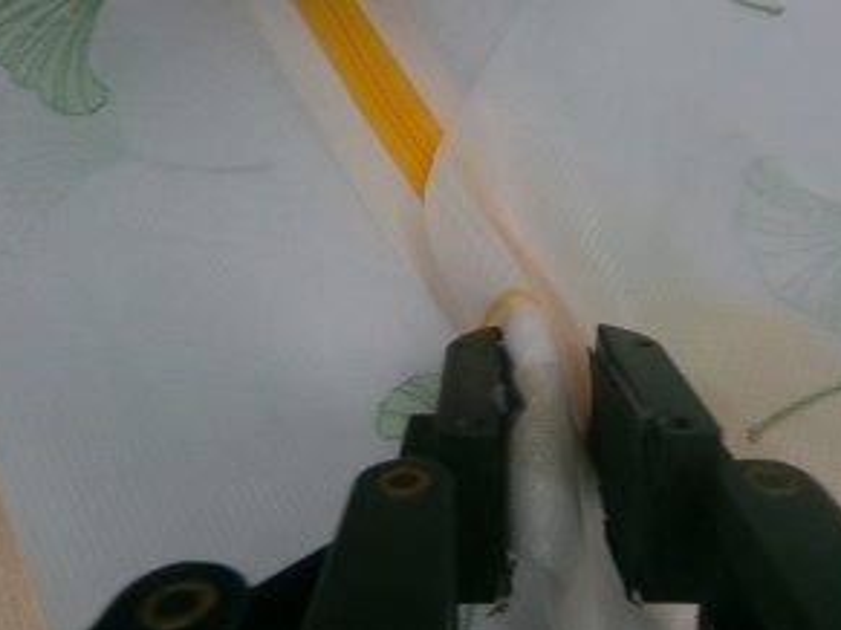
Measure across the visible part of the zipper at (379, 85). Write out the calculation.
Actual size ≈ 1.3 cm
Edge pixels: (353, 103), (403, 69)
Apparent size = √((403 − 353)² + (103 − 69)²) = 60 px
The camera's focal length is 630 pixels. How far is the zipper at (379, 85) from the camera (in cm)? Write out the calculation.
Distance = focal length × actual size / apparent size = 630 × 1.3 / 60 = 13.7 cm
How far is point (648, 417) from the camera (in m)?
0.075
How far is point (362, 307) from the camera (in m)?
0.118
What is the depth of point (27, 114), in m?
0.127
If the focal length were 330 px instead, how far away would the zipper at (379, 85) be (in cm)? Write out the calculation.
Distance = focal length × actual size / apparent size = 330 × 1.3 / 60 = 7.2 cm
